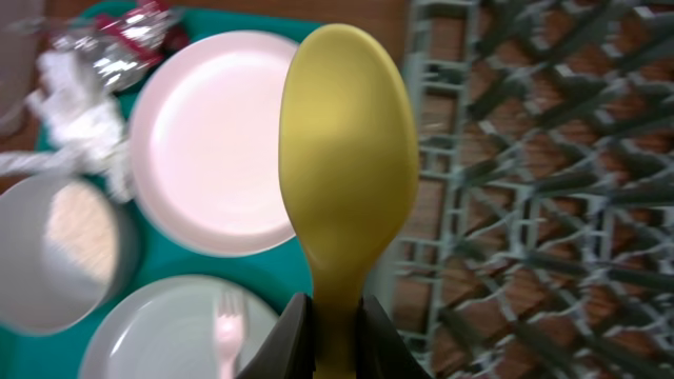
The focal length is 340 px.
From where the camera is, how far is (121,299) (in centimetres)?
29.5

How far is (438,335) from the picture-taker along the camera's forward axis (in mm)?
259

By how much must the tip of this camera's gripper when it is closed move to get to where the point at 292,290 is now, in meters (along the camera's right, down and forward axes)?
(-0.034, 0.049, 0.186)

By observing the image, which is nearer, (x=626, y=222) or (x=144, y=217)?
(x=626, y=222)

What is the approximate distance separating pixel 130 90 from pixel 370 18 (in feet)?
0.735

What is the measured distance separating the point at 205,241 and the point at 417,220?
172 millimetres

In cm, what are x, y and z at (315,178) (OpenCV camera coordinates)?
(-0.5, -0.2, 8.7)

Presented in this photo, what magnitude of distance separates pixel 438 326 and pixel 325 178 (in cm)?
21.9

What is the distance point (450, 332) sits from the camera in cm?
25.8

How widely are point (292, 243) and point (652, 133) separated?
28.9cm

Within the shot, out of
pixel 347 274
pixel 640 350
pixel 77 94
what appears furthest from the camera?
pixel 77 94

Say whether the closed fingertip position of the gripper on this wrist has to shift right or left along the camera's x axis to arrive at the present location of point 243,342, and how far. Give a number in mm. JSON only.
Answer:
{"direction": "left", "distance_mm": 74}

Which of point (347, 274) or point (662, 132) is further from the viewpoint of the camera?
point (662, 132)

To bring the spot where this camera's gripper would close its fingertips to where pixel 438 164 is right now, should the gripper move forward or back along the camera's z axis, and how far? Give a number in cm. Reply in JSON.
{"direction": "forward", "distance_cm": 17.2}

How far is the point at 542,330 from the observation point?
9.98 inches

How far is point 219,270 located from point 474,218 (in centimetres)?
21.2

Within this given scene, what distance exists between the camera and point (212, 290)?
281 mm

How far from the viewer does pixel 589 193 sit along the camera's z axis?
0.255 m

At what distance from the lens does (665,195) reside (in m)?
0.245

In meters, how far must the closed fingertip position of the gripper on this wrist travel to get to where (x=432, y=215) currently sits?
0.188

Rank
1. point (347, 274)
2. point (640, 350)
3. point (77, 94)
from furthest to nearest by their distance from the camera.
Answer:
point (77, 94) > point (640, 350) > point (347, 274)

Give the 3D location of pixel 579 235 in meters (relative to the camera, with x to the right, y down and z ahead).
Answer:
(0.184, 0.036, 0.254)

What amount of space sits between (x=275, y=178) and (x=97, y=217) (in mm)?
152

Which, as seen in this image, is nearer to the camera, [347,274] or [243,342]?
[347,274]

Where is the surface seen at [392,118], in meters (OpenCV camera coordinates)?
(0.014, -0.017, 0.082)

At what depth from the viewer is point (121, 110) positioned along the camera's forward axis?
30.0 centimetres

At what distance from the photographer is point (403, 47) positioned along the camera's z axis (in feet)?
0.955
